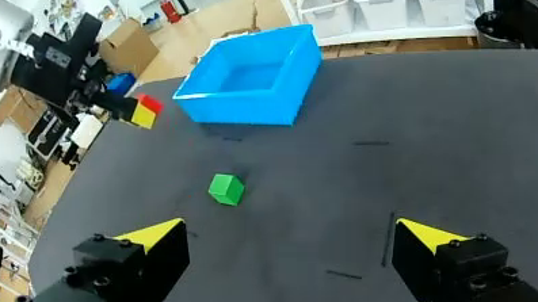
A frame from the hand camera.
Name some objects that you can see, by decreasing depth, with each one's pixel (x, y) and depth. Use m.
- brown cardboard box: [130, 49], 2.835 m
- white metal shelf: [357, 35], 1.572 m
- black trash can: [493, 30], 1.095 m
- blue plastic bin: [266, 77], 0.528 m
- green cube: [229, 190], 0.346 m

